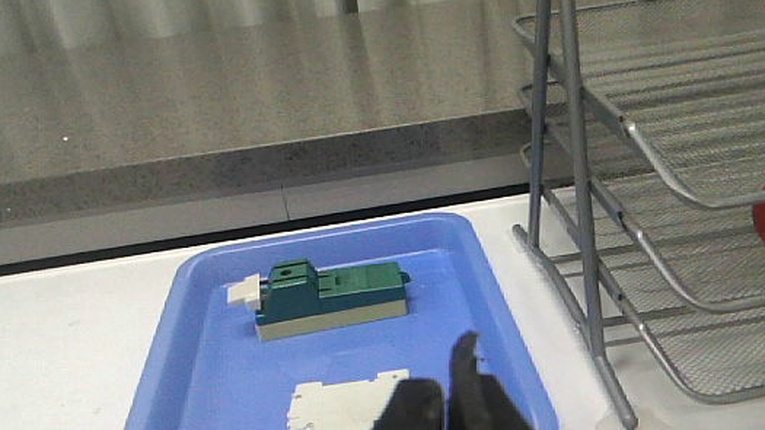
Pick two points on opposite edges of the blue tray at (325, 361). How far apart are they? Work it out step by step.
Real size ≈ 26.7 cm
Edge pixels: (127, 420), (506, 308)
Apparent size = √((506 - 127)² + (420 - 308)²) = 395 px
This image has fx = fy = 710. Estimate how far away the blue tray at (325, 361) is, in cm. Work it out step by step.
Distance from the camera = focal length · real size / apparent size = 710 · 26.7 / 395 = 48.0 cm
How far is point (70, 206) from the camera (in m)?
0.697
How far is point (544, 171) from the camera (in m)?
0.614
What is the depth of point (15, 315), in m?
0.648
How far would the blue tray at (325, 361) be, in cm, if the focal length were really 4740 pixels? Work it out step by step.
Distance from the camera = focal length · real size / apparent size = 4740 · 26.7 / 395 = 320.4 cm
